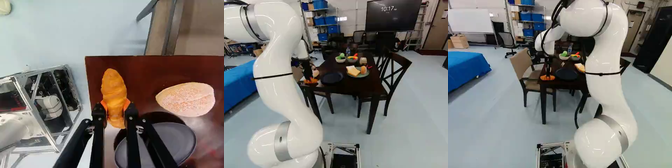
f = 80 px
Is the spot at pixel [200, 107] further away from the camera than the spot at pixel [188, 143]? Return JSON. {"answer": false}
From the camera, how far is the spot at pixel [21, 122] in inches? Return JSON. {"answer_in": 17.0}
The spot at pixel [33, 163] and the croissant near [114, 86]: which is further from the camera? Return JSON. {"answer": "spot at pixel [33, 163]"}
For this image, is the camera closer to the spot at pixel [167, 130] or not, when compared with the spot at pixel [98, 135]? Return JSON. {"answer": false}
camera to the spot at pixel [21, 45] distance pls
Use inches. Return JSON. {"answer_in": 31.9}
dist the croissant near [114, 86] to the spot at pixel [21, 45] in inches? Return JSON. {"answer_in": 48.5}
